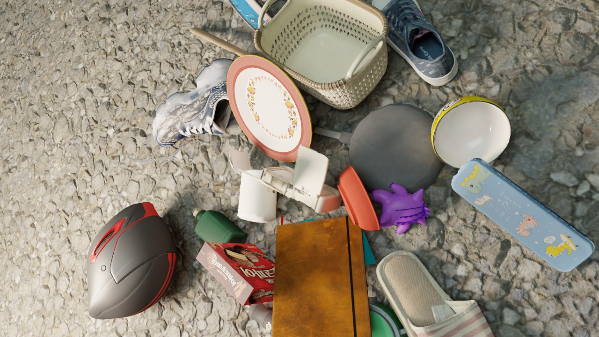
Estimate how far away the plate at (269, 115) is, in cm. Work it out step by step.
Edge pixels: (232, 62), (296, 158)
True size ~ 22.7 cm
Size in pixels = sqrt((296 - 232)**2 + (158 - 62)**2) = 115 px
Focal length ~ 430 px
Distance = focal length * true size / size in pixels = 430 * 22.7 / 115 = 84.9 cm
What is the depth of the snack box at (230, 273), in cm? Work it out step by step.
Edge pixels: (207, 242), (270, 302)
True size ~ 16.2 cm
Size in pixels = sqrt((270 - 207)**2 + (302 - 242)**2) = 87 px
Distance = focal length * true size / size in pixels = 430 * 16.2 / 87 = 80.1 cm
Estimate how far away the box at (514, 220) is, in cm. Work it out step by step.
Edge pixels: (459, 169), (583, 262)
True size ~ 22.9 cm
Size in pixels = sqrt((583 - 459)**2 + (262 - 169)**2) = 155 px
Distance = focal length * true size / size in pixels = 430 * 22.9 / 155 = 63.5 cm
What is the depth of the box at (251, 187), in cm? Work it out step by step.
Edge pixels: (244, 151), (255, 222)
True size ~ 14.8 cm
Size in pixels = sqrt((255 - 244)**2 + (222 - 151)**2) = 72 px
Distance = focal length * true size / size in pixels = 430 * 14.8 / 72 = 88.4 cm
